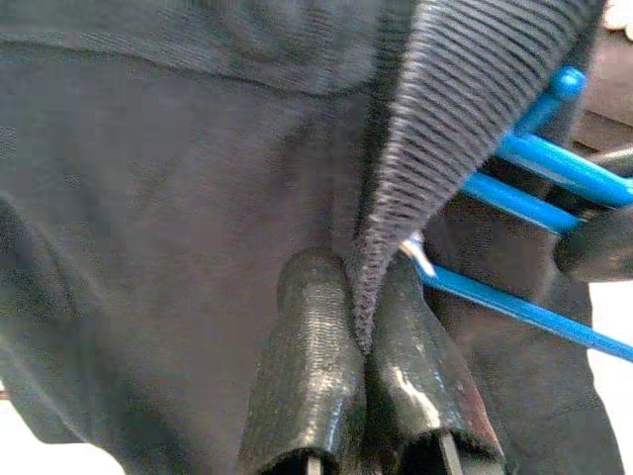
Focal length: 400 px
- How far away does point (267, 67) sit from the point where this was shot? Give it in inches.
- About 3.6 inches.
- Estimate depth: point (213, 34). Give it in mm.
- Roughly 89 millimeters.
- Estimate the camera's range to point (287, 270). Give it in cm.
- Point (287, 270) sits about 8.1 centimeters away.
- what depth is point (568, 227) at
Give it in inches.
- Somewhere near 4.4 inches.
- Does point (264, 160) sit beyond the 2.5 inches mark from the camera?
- yep
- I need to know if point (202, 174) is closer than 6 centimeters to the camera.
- nope
